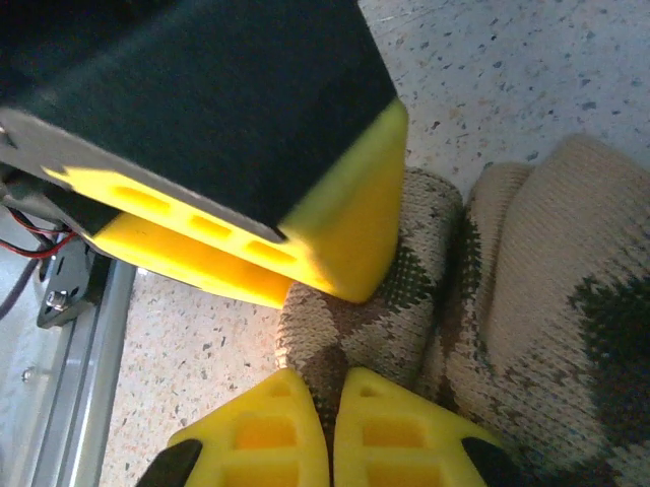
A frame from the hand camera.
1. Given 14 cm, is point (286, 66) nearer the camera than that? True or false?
true
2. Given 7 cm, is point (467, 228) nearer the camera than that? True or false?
false
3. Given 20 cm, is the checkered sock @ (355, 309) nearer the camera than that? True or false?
true
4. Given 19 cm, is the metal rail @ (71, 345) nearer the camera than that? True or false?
false
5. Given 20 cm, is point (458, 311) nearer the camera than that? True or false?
true
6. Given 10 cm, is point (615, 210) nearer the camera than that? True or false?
true
